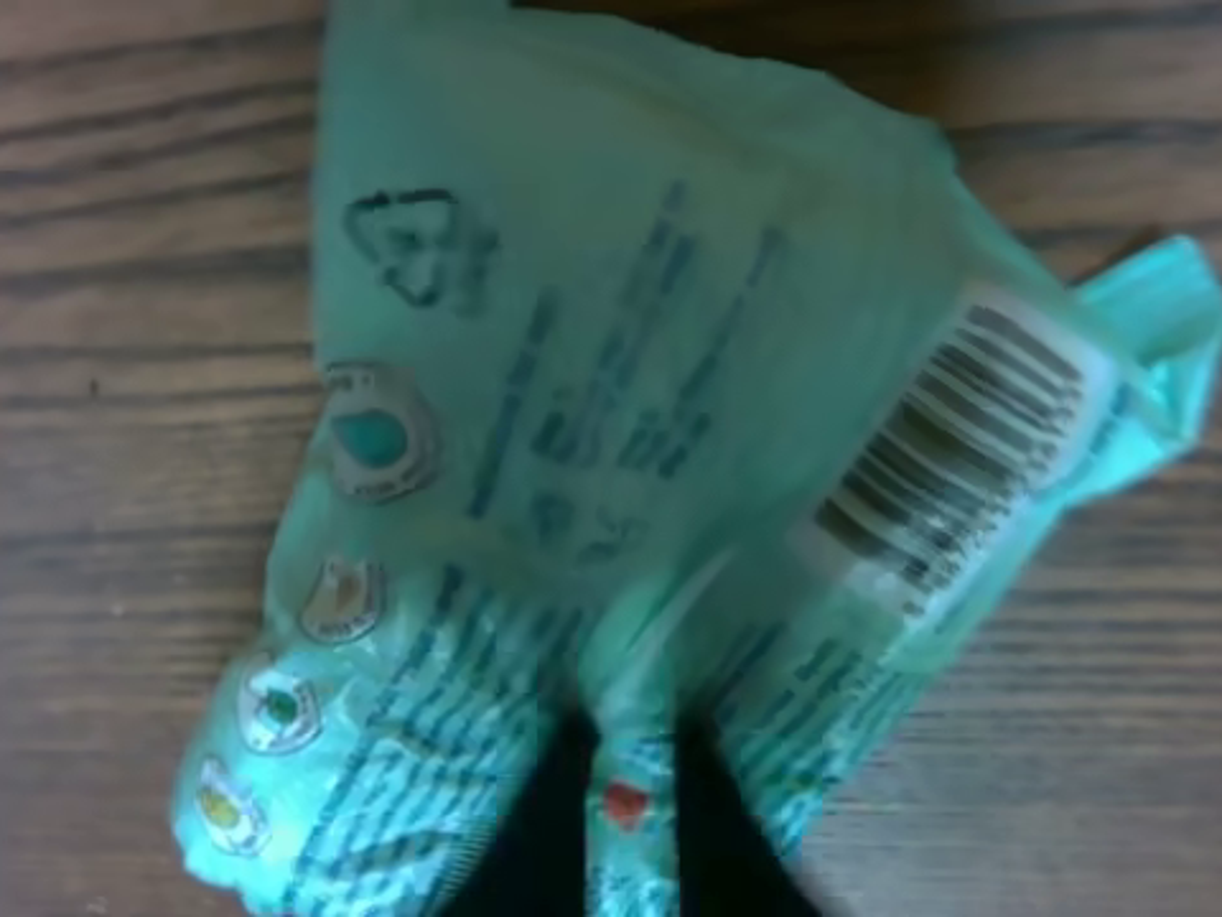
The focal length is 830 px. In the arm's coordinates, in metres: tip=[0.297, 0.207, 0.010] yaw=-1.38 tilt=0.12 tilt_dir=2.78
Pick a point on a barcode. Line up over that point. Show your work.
Barcode: at (961, 434)
Where the gripper would land: (650, 758)
Offset right in the picture: about 0.028 m
Offset up in the picture: about 0.040 m
Picture right, in the arm's axes = (cos(yaw), sin(yaw)) = (cos(-1.38), sin(-1.38)) = (0.190, -0.982)
Picture up, in the arm's axes = (-sin(yaw), cos(yaw)) = (0.982, 0.190)
Move = offset right * picture right + offset up * picture up = 0.028 * (0.190, -0.982) + 0.040 * (0.982, 0.190) = (0.045, -0.020) m
Target = tip + move = (0.297, 0.207) + (0.045, -0.020) = (0.342, 0.187) m
Distance to move = sqrt(0.045^2 + (-0.020)^2) = 0.049 m
Lined up before the move (within 0.02 m)? 0.049 >= 0.02, so no
